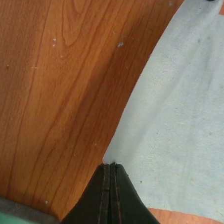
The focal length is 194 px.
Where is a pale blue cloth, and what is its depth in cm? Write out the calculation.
Location: (197, 110)
Opposite edges: (184, 1), (184, 212)
Apparent span = 212 - 1 = 211 px
True span ~ 15.1 cm
Distance from the camera = focal length * true span / apparent span = 194 * 15.1 / 211 = 13.9 cm
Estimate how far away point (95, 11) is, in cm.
14.1
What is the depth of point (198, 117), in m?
0.14
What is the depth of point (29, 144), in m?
0.14
